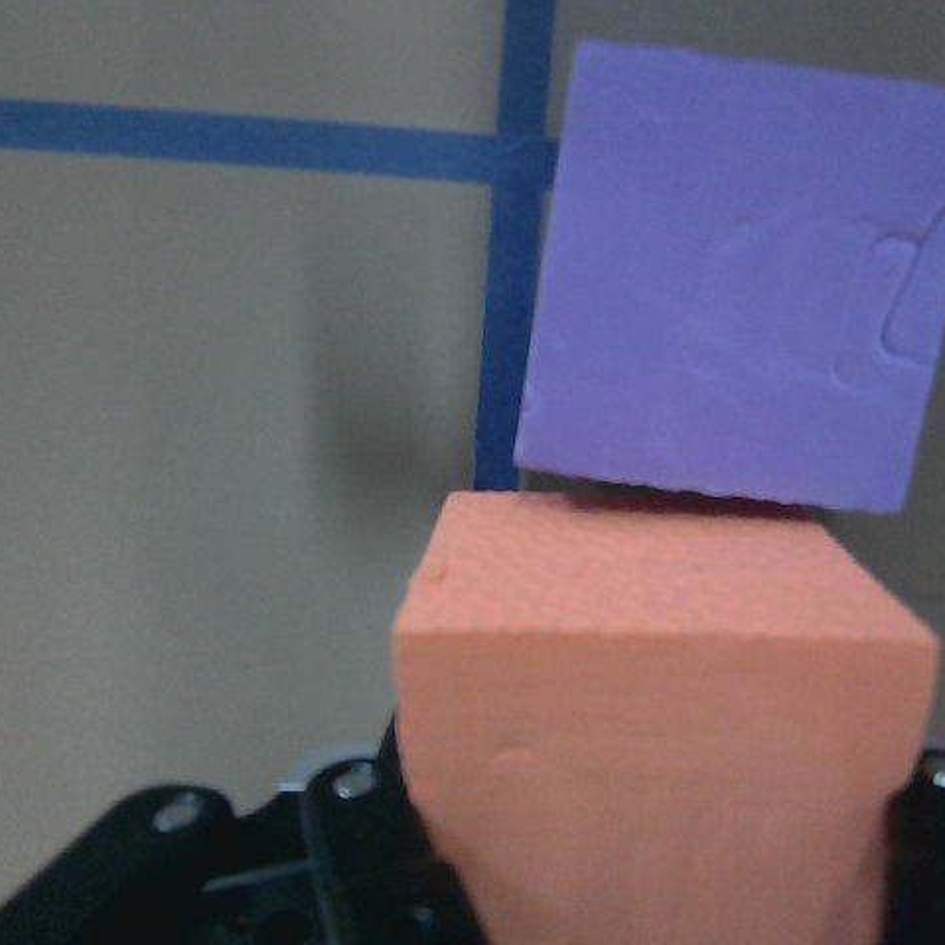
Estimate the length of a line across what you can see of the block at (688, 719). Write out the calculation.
Real size ≈ 6.2 cm
Edges: (399, 719), (926, 719)
Apparent size = 926 - 399 = 527 px
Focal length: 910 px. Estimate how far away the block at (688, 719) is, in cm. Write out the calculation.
Depth = focal length · real size / apparent size = 910 · 6.2 / 527 = 10.7 cm
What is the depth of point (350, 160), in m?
0.18
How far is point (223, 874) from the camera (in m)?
0.10
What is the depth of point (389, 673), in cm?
19.4
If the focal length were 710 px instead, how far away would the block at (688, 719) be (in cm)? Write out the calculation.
Depth = focal length · real size / apparent size = 710 · 6.2 / 527 = 8.4 cm
